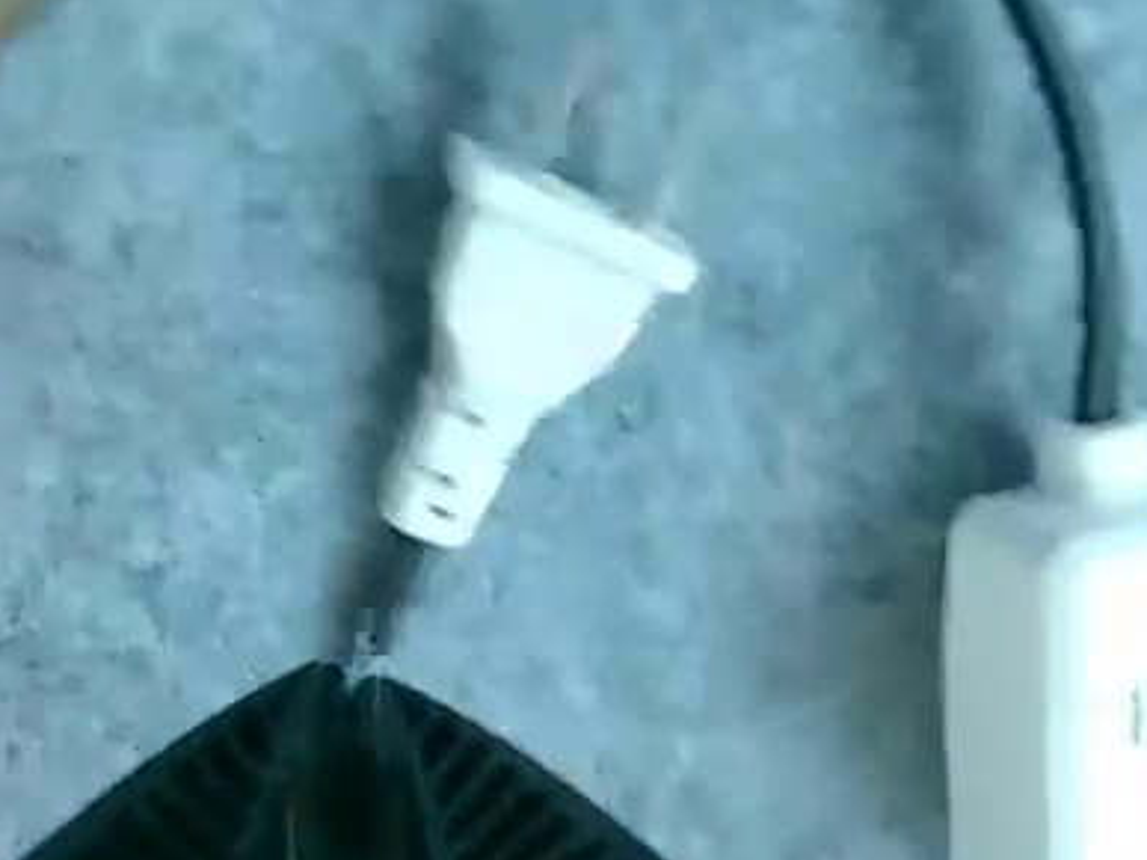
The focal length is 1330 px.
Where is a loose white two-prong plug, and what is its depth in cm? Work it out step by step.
Location: (529, 321)
Endpoints: (429, 543), (581, 192)
Span in pixels = √((581 - 429)² + (543 - 192)²) = 382 px
Real span ≈ 3.9 cm
Depth = focal length × real span / span in pixels = 1330 × 3.9 / 382 = 13.6 cm
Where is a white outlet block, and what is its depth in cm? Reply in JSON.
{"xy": [1121, 716], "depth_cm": 12.9}
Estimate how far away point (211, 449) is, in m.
0.14
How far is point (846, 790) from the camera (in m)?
0.15
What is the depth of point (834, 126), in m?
0.13
